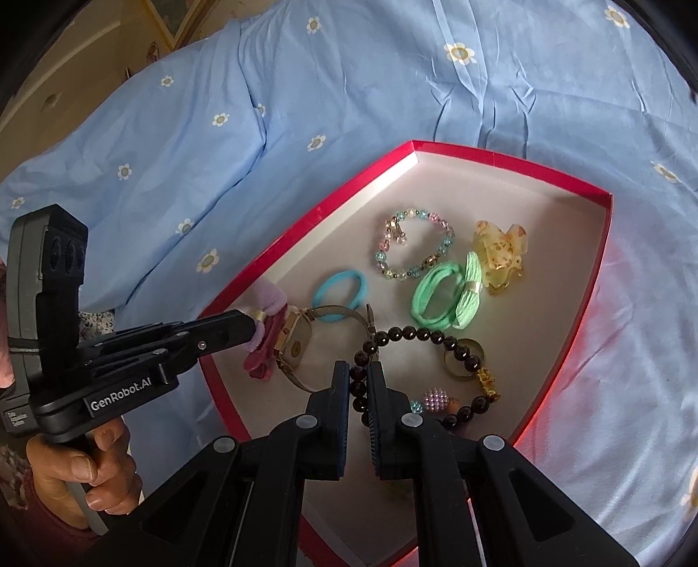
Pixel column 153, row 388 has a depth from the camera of 9 cm.
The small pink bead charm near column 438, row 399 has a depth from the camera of 11 cm.
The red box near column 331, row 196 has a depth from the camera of 22 cm.
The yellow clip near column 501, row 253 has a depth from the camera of 13 cm.
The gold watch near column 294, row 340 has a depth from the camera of 16 cm.
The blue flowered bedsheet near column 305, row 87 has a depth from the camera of 45 cm.
